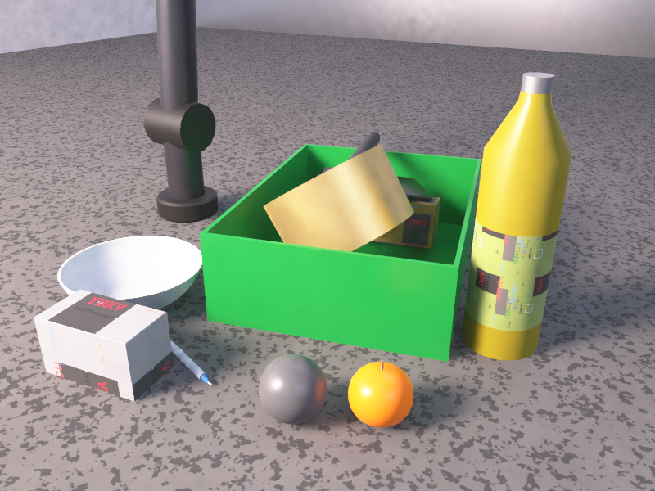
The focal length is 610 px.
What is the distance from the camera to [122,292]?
824 mm

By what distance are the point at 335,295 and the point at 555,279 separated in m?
0.362

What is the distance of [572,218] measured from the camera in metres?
1.081

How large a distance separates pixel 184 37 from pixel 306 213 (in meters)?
0.425

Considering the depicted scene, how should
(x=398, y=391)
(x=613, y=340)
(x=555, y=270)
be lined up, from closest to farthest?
(x=398, y=391) → (x=613, y=340) → (x=555, y=270)

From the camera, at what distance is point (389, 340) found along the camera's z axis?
2.314ft

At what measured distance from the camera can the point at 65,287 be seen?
2.420ft

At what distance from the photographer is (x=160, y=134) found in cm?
100.7

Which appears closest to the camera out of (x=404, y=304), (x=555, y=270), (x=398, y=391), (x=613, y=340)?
(x=398, y=391)

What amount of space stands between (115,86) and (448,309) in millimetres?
1823

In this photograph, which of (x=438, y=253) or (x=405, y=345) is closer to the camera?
(x=405, y=345)

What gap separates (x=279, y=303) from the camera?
727 millimetres

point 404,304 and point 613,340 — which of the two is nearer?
point 404,304

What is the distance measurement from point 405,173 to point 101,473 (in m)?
0.674

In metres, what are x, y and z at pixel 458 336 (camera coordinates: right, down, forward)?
(0.158, 0.111, 0.740)

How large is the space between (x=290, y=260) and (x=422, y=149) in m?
0.846

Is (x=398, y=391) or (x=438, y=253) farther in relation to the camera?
(x=438, y=253)

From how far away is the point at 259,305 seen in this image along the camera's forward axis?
2.418ft

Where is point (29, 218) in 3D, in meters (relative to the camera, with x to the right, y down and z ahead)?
(-0.520, -0.048, 1.065)

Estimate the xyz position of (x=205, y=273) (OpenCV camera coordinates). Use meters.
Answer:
(-0.147, 0.034, 0.740)

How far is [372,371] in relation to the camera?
58.3 centimetres

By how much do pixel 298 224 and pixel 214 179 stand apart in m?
0.578

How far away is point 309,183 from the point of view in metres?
0.700
